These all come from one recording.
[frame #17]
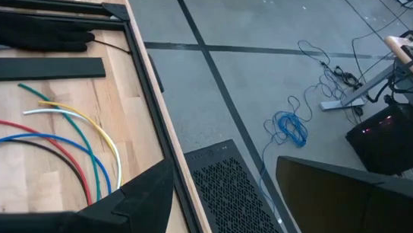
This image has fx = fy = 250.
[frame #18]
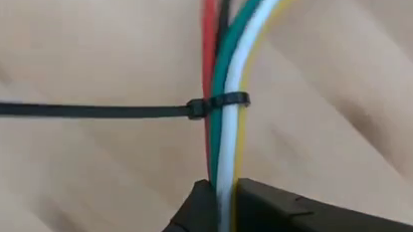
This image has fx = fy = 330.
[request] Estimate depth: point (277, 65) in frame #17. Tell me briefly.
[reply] About 2.462 m.
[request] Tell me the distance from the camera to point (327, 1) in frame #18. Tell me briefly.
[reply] Maybe 0.161 m.
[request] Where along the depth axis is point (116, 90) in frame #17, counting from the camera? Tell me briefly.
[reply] Roughly 0.529 m.
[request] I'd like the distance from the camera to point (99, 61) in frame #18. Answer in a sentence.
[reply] That's 0.145 m.
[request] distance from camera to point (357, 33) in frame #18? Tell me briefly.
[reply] Close to 0.164 m.
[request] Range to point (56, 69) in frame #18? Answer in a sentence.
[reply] It's about 0.142 m away.
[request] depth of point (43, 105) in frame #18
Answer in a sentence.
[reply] Point (43, 105) in frame #18 sits about 0.142 m away.
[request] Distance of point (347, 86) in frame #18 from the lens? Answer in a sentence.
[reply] Its depth is about 0.163 m.
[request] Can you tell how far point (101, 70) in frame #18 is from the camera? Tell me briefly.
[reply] Estimated at 0.145 m.
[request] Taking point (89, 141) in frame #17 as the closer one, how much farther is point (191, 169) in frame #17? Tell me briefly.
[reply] 0.354 m farther.
